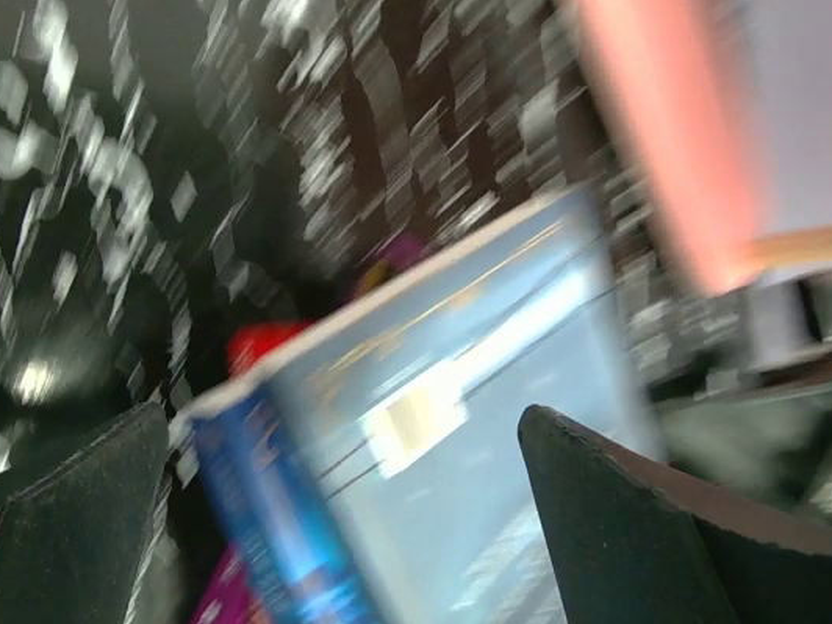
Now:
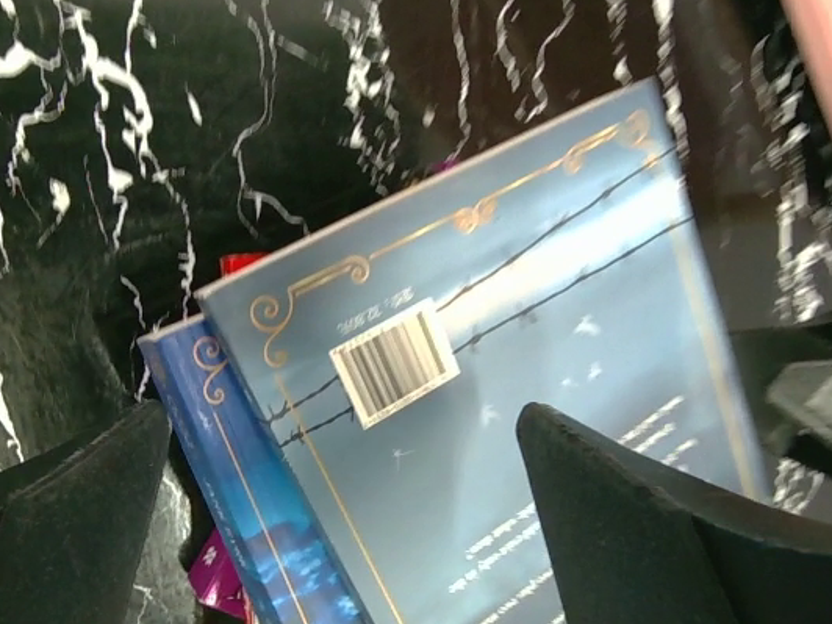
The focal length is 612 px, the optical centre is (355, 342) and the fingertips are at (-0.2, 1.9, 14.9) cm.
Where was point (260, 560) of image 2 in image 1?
[299, 604]
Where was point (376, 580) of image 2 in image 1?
[400, 608]
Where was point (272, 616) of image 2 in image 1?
out of view
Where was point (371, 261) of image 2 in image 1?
[397, 335]
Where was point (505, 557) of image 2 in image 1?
[495, 577]
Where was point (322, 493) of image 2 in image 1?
[362, 536]
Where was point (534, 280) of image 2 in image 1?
[501, 349]
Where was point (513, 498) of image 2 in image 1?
[496, 526]
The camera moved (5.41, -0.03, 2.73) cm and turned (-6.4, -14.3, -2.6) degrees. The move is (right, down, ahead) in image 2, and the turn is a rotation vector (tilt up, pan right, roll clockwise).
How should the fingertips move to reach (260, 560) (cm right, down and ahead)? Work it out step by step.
Match in image 1: (299, 604)
Lens distortion: small
Without the rotation = (299, 604) rotated by (6.4, 14.3, 2.6) degrees = (442, 528)
Shift in x = 442 - 260 = 182 px
Pixels from centre = 442 - 355 = 87 px
Depth = (focal length · move right - pixels from centre · move ahead) / shift = (612 · 5.41 - 87 · 2.73) / 182 = (3310.92 - 237.51) / 182 = 3073.41 / 182 = 16.9 cm
Right of the camera = (x - centre x) · depth / focal length = (260 - 355) · 16.9 / 612 = -2.6 cm
Down from the camera = (y - centre y) · depth / focal length = (560 - 342) · 16.9 / 612 = 6.0 cm
From the fingertips = (right, down, depth) - fingertips = (-2.6, 6.0, 16.9) - (-0.2, 1.9, 14.9) = (-2.4, 4.1, 2.0) cm
Is that point where the fingertips would close? no
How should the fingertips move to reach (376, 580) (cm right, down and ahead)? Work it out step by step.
Match in image 1: (400, 608)
Lens distortion: small
Without the rotation = (400, 608) rotated by (6.4, 14.3, 2.6) degrees = (544, 546)
Shift in x = 544 - 376 = 168 px
Pixels from centre = 544 - 355 = 189 px
Depth = (focal length · move right - pixels from centre · move ahead) / shift = (612 · 5.41 - 189 · 2.73) / 168 = (3310.92 - 515.97) / 168 = 2794.95 / 168 = 16.6 cm
Right of the camera = (x - centre x) · depth / focal length = (376 - 355) · 16.6 / 612 = 0.6 cm
Down from the camera = (y - centre y) · depth / focal length = (580 - 342) · 16.6 / 612 = 6.5 cm
From the fingertips = (right, down, depth) - fingertips = (0.6, 6.5, 16.6) - (-0.2, 1.9, 14.9) = (0.8, 4.6, 1.7) cm
Is that point where the fingertips would close? no
